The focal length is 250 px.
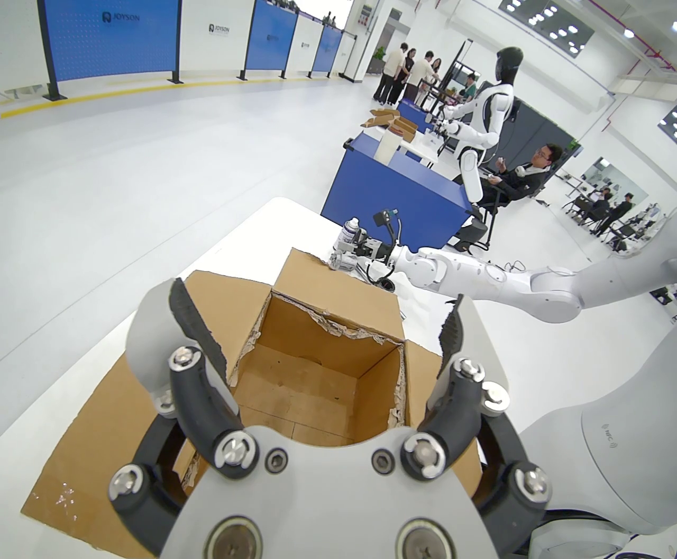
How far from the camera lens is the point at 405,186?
1.077m

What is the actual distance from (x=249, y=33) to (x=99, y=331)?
427.2cm

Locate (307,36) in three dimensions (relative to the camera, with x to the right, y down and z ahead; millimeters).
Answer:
(-383, -4502, 4349)

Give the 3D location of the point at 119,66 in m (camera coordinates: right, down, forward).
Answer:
(-1.992, -2.077, 2.184)

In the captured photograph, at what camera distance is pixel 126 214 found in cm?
139.4

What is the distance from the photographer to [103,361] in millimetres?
369

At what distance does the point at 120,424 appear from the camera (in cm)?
22.1

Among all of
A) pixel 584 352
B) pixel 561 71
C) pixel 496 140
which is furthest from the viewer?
pixel 561 71

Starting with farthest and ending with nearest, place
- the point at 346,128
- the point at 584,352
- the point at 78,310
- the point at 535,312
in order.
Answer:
the point at 346,128 → the point at 584,352 → the point at 78,310 → the point at 535,312

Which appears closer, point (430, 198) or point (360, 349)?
point (360, 349)

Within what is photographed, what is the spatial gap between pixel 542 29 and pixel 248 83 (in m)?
5.941

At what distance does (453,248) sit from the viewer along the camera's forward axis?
257.4 cm

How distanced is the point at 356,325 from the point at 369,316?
0.036m

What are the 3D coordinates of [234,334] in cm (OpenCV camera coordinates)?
(-11.7, 6.1, 31.3)

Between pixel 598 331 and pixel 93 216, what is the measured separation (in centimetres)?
467.8

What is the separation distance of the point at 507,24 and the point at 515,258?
551.8 cm

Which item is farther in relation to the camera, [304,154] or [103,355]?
[304,154]

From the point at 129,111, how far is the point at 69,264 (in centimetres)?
181.3

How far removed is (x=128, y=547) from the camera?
16.8 centimetres

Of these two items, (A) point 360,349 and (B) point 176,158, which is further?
(B) point 176,158

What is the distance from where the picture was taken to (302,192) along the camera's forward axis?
2.249m

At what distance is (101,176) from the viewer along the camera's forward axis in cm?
149.1

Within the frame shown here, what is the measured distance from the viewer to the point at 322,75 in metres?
5.856
